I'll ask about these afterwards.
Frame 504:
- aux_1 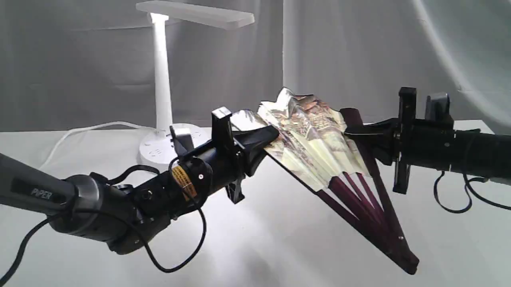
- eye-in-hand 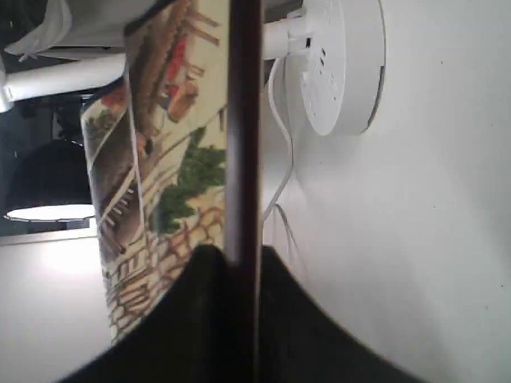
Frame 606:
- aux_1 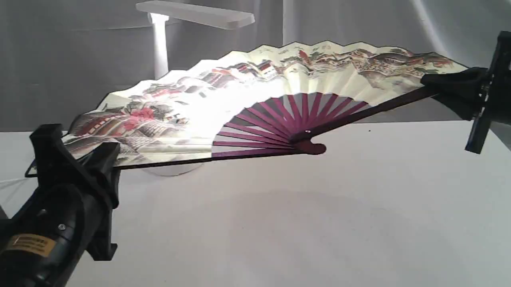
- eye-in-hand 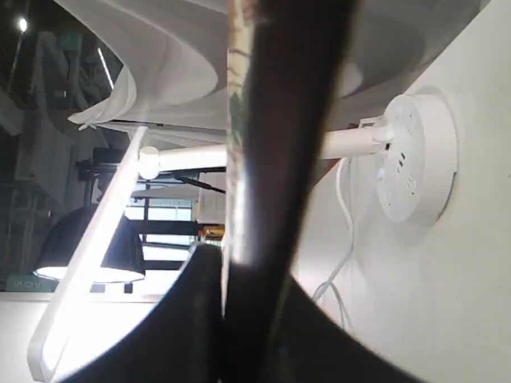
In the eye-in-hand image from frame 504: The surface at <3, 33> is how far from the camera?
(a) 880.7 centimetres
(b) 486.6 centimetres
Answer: (b) 486.6 centimetres
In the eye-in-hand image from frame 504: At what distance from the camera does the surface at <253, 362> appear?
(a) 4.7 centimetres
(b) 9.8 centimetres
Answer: (b) 9.8 centimetres
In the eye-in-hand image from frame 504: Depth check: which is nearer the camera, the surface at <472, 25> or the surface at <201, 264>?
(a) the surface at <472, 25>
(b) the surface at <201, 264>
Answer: (b) the surface at <201, 264>
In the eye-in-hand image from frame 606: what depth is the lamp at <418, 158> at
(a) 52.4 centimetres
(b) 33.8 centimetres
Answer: (a) 52.4 centimetres
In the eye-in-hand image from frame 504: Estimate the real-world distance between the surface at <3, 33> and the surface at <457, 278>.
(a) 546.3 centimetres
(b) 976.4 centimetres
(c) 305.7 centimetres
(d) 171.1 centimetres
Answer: (a) 546.3 centimetres
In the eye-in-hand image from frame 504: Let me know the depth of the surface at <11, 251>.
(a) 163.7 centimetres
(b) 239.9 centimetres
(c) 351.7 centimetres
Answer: (c) 351.7 centimetres
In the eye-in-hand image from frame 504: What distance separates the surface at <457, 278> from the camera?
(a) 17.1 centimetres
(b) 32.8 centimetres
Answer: (b) 32.8 centimetres
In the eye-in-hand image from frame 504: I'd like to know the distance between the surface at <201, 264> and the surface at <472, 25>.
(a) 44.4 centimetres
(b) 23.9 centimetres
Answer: (b) 23.9 centimetres
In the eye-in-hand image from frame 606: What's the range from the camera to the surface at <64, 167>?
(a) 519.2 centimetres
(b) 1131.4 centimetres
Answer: (a) 519.2 centimetres
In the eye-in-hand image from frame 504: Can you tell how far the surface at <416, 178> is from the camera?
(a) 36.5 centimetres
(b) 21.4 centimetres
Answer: (a) 36.5 centimetres
